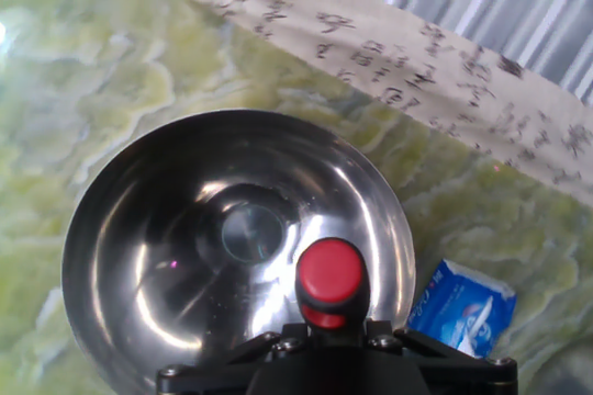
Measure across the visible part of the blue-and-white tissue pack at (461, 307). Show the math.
Real size: about 10.1 cm
Edges: (425, 290), (505, 328)
Apparent size = sqrt((505 - 425)^2 + (328 - 290)^2) = 89 px
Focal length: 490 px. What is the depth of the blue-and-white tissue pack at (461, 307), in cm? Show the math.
Depth = focal length * real size / apparent size = 490 * 10.1 / 89 = 55.6 cm
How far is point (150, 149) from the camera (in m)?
0.378
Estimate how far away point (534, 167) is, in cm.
55.9
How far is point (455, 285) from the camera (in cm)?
54.1
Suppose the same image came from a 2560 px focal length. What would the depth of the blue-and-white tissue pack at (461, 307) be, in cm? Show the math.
Depth = focal length * real size / apparent size = 2560 * 10.1 / 89 = 290.5 cm
